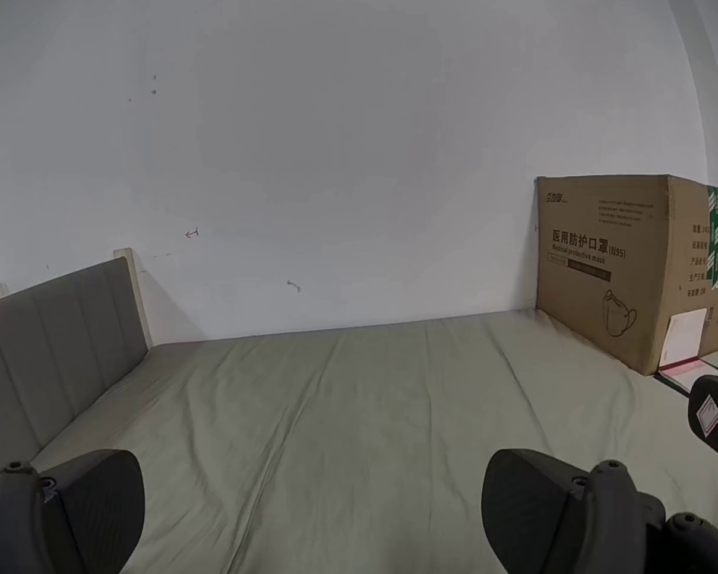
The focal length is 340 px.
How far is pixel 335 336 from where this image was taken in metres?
1.093

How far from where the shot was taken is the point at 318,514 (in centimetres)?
41.1

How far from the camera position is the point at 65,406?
0.583 m

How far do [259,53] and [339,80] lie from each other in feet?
0.953

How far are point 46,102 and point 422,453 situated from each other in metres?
1.768

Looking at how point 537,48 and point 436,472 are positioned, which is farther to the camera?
point 537,48

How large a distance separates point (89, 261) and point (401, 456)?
50.52 inches

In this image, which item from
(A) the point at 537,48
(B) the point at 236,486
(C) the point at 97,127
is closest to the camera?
(B) the point at 236,486

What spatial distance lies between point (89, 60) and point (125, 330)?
3.593ft

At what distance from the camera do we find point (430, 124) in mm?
1061

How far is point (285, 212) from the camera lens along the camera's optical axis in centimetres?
108.1

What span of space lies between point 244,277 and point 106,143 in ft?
2.470

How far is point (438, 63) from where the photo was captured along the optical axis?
39.66 inches

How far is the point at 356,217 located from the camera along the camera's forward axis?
43.73 inches

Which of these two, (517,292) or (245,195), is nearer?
(245,195)

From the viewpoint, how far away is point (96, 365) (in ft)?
2.434

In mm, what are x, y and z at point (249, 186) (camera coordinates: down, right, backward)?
(-337, -356, -1047)

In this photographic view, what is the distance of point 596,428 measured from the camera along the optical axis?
52.4 centimetres

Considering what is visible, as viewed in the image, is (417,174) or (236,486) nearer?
(236,486)

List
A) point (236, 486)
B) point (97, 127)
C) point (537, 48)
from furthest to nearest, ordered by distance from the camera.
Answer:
point (537, 48), point (97, 127), point (236, 486)

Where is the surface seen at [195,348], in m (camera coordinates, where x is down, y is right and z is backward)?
(0.212, -0.557, -1.052)

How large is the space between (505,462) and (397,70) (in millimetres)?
1211

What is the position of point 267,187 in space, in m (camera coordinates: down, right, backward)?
(-0.332, -0.295, -1.055)
